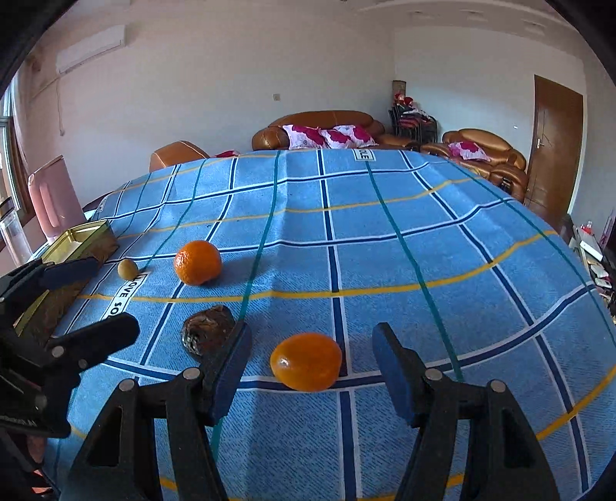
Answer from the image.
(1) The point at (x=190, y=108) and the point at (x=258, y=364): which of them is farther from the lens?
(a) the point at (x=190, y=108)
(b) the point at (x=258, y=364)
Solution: (a)
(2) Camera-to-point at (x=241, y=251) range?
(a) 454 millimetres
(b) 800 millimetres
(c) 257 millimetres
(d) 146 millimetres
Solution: (c)
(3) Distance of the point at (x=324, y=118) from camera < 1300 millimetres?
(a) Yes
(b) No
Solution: (b)
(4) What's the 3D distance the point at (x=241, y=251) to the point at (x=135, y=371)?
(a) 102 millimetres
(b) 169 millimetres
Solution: (b)
